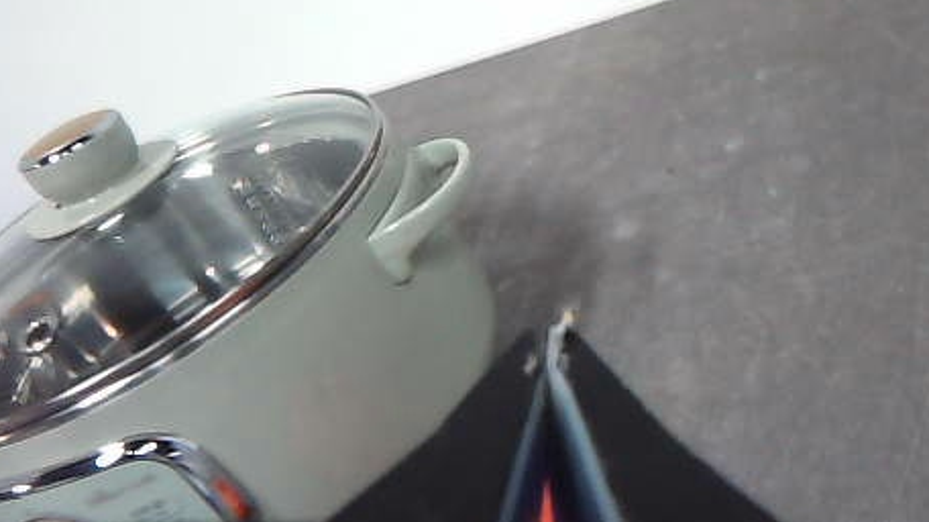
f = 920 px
**Question:** Fingertips: closer than 50 cm to the pot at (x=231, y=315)? Write 1 for yes and 0 for no.
**Answer:** 1

